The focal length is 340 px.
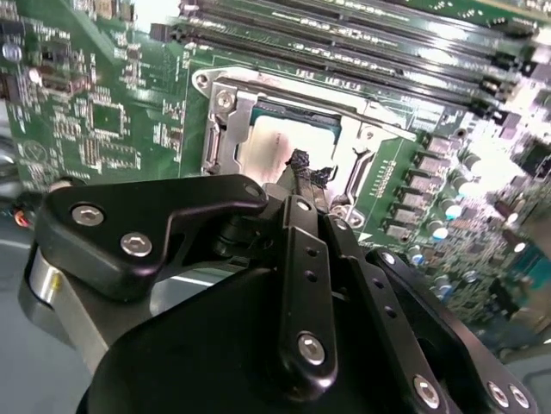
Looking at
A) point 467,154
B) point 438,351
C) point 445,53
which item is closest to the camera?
point 438,351

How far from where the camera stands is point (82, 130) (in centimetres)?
17.4

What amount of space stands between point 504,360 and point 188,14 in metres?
0.231

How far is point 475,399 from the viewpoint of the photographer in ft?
0.246

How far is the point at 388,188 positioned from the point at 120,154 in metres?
0.143

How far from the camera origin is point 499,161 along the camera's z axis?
170 millimetres

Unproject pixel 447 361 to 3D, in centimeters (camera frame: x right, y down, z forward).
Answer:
(4.6, 4.1, 8.9)

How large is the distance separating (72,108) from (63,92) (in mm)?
18

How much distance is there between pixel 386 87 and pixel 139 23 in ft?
0.369

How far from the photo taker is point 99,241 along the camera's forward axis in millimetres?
68

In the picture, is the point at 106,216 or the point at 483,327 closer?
the point at 106,216

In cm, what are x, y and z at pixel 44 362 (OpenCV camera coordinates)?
(-10.7, 7.3, 15.7)

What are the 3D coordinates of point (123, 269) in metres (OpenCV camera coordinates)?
(-0.029, 0.013, 0.066)

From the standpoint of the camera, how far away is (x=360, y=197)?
0.607 ft

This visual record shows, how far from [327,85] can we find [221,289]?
112mm

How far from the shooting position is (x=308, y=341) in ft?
0.209

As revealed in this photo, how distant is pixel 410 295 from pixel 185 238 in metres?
0.069

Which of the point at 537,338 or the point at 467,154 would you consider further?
the point at 537,338

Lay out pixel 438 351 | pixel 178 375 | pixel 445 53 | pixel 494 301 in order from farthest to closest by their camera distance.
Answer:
pixel 494 301
pixel 445 53
pixel 438 351
pixel 178 375

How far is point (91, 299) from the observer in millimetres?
68

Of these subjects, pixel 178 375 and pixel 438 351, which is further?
pixel 438 351

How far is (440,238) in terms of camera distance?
0.187m

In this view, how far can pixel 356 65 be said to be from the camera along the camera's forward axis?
0.149 meters
